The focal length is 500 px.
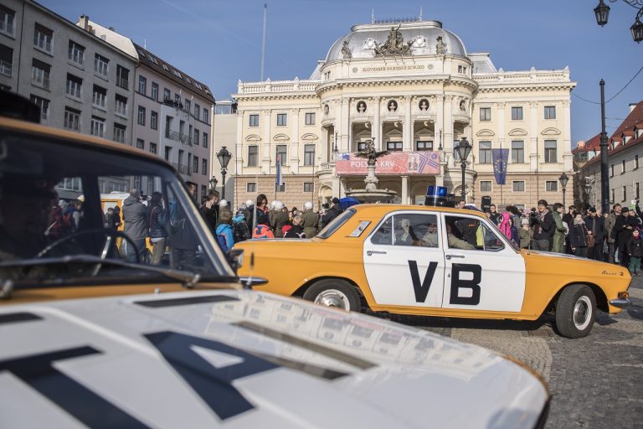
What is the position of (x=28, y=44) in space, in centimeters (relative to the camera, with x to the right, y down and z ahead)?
(-1925, -1115, 3266)

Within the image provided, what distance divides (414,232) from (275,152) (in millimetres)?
50399

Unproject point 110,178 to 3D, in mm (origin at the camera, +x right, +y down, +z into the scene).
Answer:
(-1030, -173, 2418)

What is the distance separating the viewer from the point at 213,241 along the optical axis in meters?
2.53

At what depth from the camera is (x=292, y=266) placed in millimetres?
6148

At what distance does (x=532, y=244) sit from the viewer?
12922 millimetres

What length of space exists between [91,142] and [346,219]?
4.74m

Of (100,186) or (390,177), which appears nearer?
(100,186)

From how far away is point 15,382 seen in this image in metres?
1.06

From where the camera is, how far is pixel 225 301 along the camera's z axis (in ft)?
6.42

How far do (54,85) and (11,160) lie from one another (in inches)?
1538

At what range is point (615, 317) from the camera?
8.48 meters

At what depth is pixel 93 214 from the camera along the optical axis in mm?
2404

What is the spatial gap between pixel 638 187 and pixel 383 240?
51634 millimetres

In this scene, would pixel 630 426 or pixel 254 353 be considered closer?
pixel 254 353

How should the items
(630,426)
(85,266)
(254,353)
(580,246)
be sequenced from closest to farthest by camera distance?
(254,353)
(85,266)
(630,426)
(580,246)

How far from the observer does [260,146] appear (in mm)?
56281

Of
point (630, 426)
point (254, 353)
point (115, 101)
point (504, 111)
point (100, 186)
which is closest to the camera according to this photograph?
point (254, 353)

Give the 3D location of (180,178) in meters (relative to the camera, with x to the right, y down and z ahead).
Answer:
(-0.72, -0.19, 2.55)

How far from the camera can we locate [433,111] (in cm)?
4862

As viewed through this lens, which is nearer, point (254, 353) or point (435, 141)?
point (254, 353)

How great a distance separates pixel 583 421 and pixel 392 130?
5038 cm

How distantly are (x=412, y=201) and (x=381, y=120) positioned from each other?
873cm
